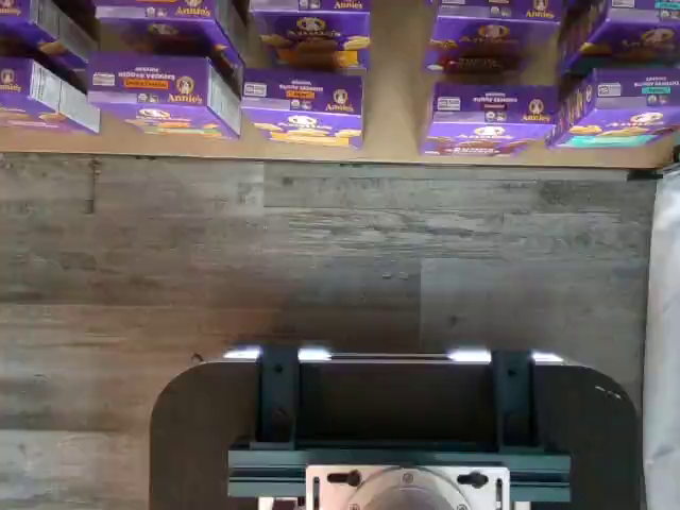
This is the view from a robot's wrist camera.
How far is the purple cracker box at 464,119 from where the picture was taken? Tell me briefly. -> Around 72.7 cm.
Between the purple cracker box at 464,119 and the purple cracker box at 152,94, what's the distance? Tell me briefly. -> roughly 35.8 cm
